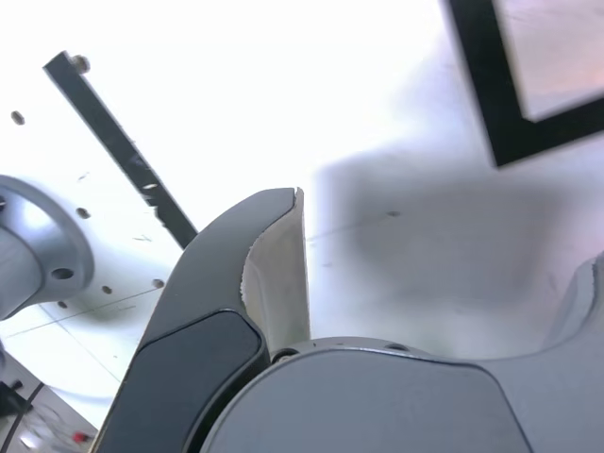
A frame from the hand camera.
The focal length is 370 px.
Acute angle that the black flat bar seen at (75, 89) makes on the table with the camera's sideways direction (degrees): 60
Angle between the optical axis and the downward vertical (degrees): 34
